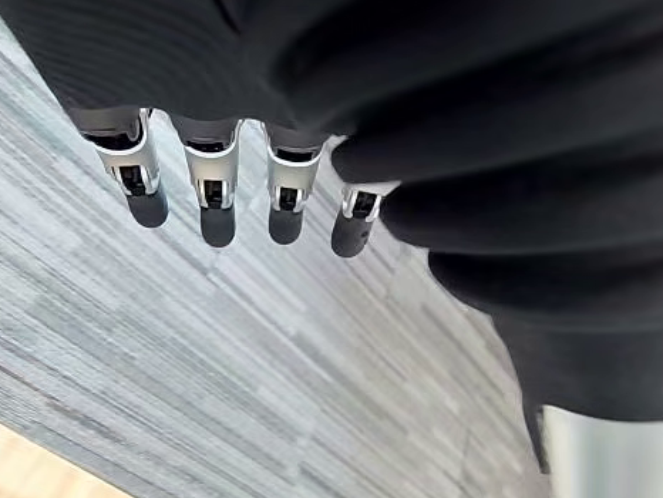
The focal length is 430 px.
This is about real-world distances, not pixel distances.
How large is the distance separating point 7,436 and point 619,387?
0.17 m

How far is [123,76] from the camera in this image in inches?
3.27

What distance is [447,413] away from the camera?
104.5 centimetres

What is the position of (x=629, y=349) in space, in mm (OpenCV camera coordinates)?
(62, 21, 91)

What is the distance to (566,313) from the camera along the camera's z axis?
0.08m

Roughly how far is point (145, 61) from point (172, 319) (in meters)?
0.65

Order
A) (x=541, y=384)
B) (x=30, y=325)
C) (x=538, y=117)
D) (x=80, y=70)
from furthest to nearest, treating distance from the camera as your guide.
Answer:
(x=30, y=325) → (x=541, y=384) → (x=80, y=70) → (x=538, y=117)

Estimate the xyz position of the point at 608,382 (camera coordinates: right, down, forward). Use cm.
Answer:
(6.3, 3.1, 9.9)

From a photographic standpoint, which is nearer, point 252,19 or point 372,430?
point 252,19

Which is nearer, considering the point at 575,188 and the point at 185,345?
the point at 575,188

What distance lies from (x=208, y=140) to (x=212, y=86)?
7.0cm

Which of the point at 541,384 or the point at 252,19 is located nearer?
the point at 252,19

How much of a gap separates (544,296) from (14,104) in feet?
2.38

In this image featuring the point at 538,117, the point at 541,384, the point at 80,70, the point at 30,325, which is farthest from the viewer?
the point at 30,325

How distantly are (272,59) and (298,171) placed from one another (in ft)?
0.30

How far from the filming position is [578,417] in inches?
4.45

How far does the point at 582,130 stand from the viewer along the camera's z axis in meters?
0.06

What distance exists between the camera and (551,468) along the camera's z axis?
0.14 metres

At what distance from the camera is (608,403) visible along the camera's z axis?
10.4 centimetres

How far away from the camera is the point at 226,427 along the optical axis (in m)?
0.69

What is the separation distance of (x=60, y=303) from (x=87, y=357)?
0.08 meters

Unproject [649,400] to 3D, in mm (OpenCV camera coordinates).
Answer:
(73, 35, 100)

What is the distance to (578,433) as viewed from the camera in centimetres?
11.8
